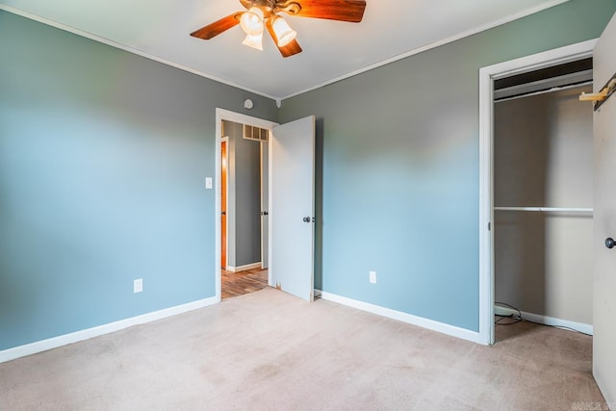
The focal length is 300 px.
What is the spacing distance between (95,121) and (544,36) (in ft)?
11.3

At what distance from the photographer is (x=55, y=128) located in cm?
225

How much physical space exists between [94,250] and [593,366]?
3.62 meters

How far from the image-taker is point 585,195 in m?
2.53

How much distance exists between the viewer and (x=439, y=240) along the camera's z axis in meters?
2.53

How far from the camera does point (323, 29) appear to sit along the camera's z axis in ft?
7.52

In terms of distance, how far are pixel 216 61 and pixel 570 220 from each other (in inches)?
140

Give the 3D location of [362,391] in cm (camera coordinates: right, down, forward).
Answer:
(32, 110, 174)

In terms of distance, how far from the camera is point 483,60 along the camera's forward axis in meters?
2.30

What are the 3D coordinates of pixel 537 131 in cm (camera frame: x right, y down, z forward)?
(214, -69, 276)

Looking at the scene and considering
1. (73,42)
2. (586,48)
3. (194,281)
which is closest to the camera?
(586,48)

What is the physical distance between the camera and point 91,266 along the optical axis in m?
2.41

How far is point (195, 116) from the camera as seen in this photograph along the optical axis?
10.0 ft

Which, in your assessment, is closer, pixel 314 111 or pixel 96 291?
pixel 96 291

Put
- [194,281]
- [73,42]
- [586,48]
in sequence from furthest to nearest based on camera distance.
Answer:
[194,281], [73,42], [586,48]

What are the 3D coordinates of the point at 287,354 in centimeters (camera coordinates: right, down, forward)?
(-15, 109, 215)

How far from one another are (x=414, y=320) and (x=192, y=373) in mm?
1882

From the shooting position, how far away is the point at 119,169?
2.55 metres

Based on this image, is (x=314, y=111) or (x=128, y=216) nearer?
(x=128, y=216)

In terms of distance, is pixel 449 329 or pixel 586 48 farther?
pixel 449 329

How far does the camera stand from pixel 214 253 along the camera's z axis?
3.21 metres

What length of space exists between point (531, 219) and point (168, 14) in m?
3.54

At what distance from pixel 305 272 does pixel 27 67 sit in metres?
2.93
